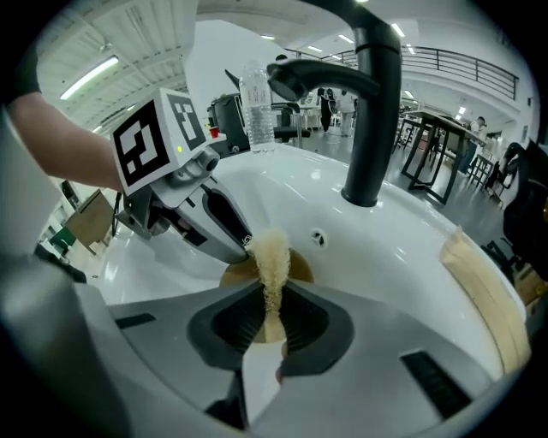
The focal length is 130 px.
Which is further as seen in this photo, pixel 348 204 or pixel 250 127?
pixel 250 127

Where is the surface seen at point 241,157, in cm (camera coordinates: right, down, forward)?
(-8.1, -14.5, 30.4)

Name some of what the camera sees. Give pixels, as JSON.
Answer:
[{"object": "bowl", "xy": [301, 273]}]

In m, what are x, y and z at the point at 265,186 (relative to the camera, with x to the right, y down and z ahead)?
(-0.016, -0.051, 0.221)

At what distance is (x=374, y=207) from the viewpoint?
0.132m

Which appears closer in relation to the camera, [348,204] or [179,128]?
[179,128]

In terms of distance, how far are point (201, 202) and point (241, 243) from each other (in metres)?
0.070

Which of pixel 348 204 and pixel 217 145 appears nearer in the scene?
pixel 348 204

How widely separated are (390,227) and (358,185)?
0.059 meters

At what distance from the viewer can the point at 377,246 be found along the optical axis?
0.342 feet

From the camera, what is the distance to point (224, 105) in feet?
5.671

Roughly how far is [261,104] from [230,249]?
0.279m

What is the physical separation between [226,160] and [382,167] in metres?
0.325

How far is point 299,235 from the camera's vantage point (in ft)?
0.527

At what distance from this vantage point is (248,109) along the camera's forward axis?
0.226 meters

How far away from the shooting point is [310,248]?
0.146 metres

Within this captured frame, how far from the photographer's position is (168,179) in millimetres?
95

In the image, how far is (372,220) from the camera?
122 millimetres
